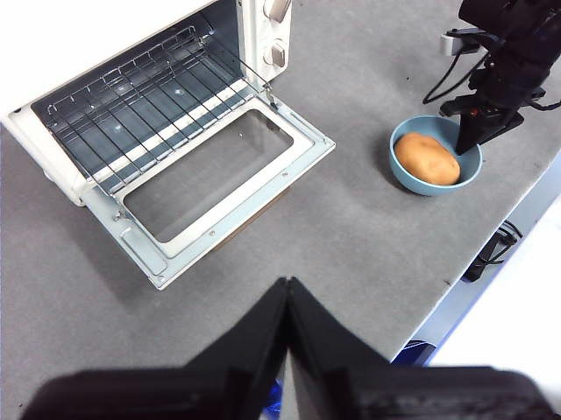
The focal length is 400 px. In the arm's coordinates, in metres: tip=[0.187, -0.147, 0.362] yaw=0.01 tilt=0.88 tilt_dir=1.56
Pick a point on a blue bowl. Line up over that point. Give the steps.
Blue bowl: at (403, 171)
Where the gripper would land: (283, 403)
Gap right in the image ≈ 0.158 m
Gap up in the image ≈ 0.266 m
Image right, in the arm's axes = (cos(yaw), sin(yaw)) = (cos(0.01), sin(0.01)) = (1.000, 0.010)
Image up, in the arm's axes = (-sin(yaw), cos(yaw)) = (-0.010, 1.000)
Move = gap right × image right + gap up × image up = 0.158 × (1.000, 0.010) + 0.266 × (-0.010, 1.000) = (0.155, 0.268) m
Target = tip + move = (0.187, -0.147) + (0.155, 0.268) = (0.342, 0.121) m
Distance to move = √(0.155² + 0.268²) = 0.310 m
Lined up before the move (within 0.02 m)? 0.310 ≥ 0.02, so no
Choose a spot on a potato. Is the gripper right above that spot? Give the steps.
Potato: at (426, 158)
Where the gripper would land: (283, 403)
Gap right in the image ≈ 0.188 m
Gap up in the image ≈ 0.282 m
Image right, in the arm's axes = (cos(yaw), sin(yaw)) = (cos(0.01), sin(0.01)) = (1.000, 0.010)
Image up, in the arm's axes = (-sin(yaw), cos(yaw)) = (-0.010, 1.000)
Move = gap right × image right + gap up × image up = 0.188 × (1.000, 0.010) + 0.282 × (-0.010, 1.000) = (0.185, 0.284) m
Target = tip + move = (0.187, -0.147) + (0.185, 0.284) = (0.372, 0.137) m
Distance to move = √(0.185² + 0.284²) = 0.339 m
Lined up (within 0.02 m)? 0.339 ≥ 0.02, so no
